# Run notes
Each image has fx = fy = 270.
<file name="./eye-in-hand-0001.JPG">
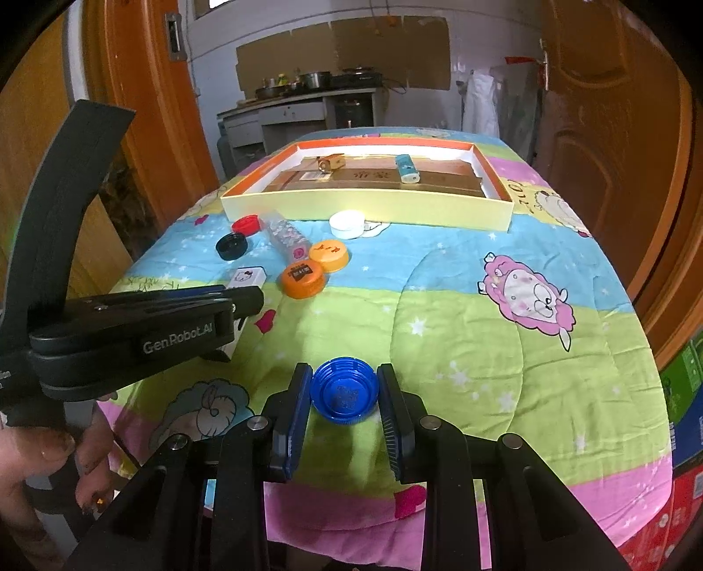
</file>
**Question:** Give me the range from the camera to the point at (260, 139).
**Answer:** 167.8 cm.

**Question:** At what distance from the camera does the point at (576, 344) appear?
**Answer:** 12.8 cm.

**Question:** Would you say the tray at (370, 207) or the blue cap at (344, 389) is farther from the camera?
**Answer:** The tray.

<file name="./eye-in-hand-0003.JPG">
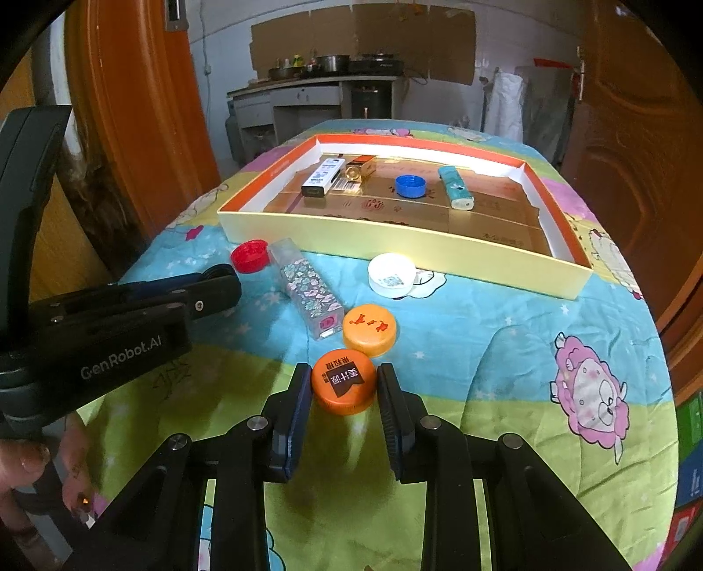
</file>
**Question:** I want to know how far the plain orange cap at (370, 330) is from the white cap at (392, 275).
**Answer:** 4.6 cm.

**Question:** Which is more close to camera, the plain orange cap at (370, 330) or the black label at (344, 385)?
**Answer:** The black label.

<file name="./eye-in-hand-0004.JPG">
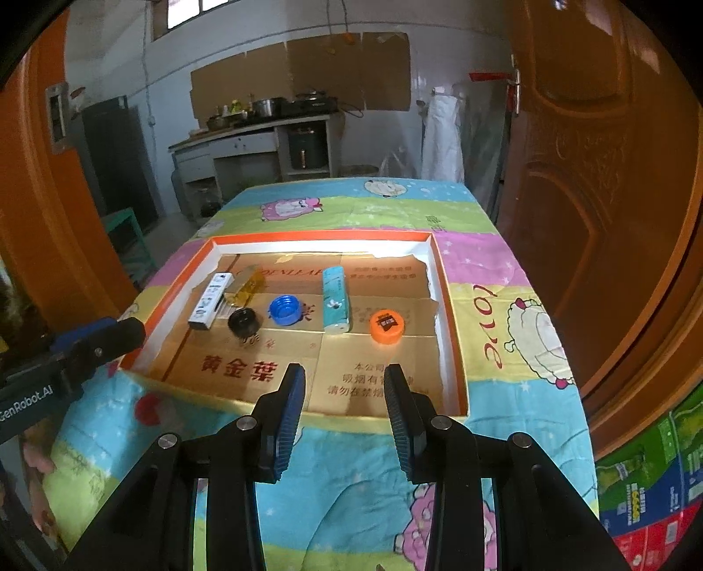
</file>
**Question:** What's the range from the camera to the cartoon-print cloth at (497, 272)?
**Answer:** 30.1 cm.

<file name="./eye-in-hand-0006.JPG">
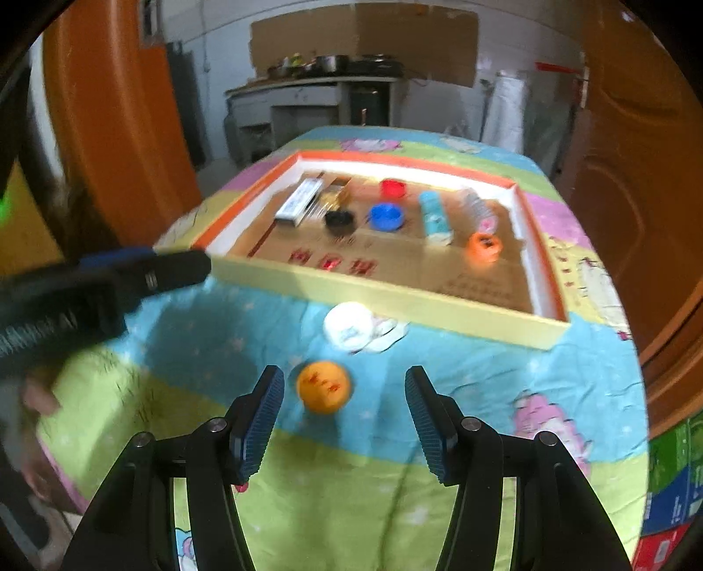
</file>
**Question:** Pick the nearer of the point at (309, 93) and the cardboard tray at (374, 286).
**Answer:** The cardboard tray at (374, 286).

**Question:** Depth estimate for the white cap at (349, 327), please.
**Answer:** 17.6 cm.

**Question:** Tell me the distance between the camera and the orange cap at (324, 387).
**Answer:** 14.4 cm.

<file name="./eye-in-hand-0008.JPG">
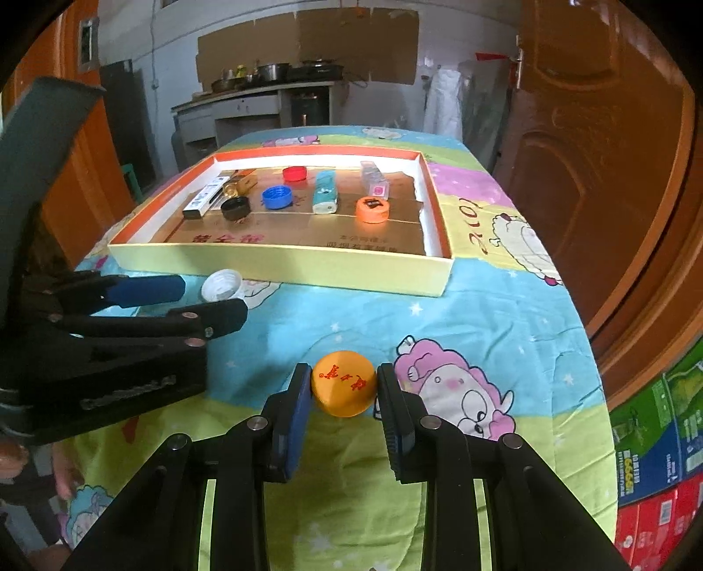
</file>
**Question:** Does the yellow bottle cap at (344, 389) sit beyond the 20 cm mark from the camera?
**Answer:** Nope.

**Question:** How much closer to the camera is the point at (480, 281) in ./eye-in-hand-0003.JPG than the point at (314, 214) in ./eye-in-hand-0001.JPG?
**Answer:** 8.0 cm.

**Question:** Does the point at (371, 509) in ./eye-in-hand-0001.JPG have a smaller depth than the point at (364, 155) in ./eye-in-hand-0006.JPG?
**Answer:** Yep.

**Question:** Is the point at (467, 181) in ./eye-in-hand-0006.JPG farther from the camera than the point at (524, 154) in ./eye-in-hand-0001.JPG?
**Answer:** Nope.

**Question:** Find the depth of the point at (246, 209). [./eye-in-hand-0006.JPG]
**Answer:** 26.5 cm.

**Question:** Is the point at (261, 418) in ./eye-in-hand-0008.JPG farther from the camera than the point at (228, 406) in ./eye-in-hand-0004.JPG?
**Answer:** Nope.

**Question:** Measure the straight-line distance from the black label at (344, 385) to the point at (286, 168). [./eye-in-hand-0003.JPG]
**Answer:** 26.7 cm.

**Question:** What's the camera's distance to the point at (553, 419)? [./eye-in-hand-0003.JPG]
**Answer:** 10.5 cm.

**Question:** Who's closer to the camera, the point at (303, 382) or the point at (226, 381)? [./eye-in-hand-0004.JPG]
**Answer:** The point at (303, 382).

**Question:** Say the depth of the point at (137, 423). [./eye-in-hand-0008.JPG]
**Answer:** 11.2 cm.

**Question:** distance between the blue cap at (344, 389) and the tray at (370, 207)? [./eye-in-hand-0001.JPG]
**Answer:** 17.4 cm.

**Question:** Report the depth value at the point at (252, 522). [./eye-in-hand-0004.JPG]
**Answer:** 4.2 cm.

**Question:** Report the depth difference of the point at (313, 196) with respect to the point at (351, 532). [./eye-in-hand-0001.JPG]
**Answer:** 15.5 cm.

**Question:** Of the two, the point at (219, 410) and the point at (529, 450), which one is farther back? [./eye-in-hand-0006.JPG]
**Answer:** The point at (219, 410).

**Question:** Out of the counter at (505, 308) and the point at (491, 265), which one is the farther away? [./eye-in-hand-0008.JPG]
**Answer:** The point at (491, 265).

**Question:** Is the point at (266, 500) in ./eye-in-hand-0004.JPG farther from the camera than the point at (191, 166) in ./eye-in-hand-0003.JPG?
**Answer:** Nope.

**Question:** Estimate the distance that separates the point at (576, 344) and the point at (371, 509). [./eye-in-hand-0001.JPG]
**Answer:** 15.6 cm.

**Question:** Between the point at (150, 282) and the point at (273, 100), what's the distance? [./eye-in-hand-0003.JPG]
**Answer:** 188.8 cm.

